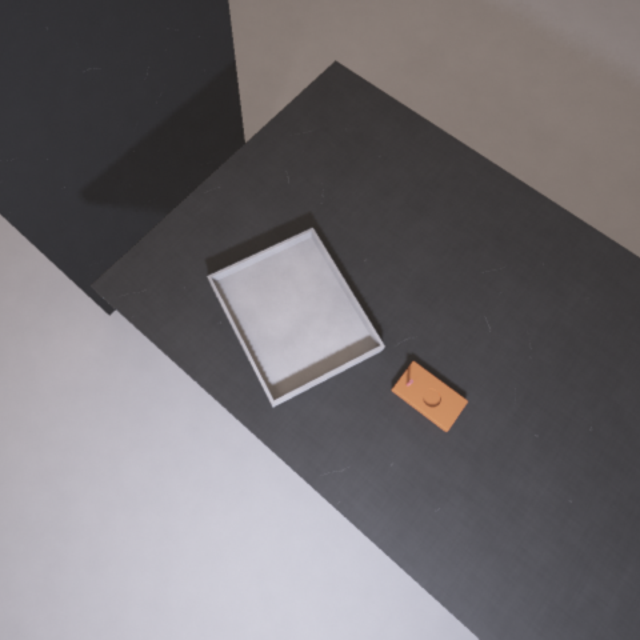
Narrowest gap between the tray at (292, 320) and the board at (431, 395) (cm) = 4.0 cm
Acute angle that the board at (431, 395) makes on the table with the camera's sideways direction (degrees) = 38 deg
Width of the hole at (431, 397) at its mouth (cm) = 2.4 cm
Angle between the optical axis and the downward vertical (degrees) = 19 deg
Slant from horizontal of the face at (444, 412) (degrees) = 1 deg
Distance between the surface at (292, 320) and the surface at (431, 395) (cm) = 20.5 cm
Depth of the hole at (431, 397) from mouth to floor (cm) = 0.4 cm
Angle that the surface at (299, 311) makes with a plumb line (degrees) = 90 deg
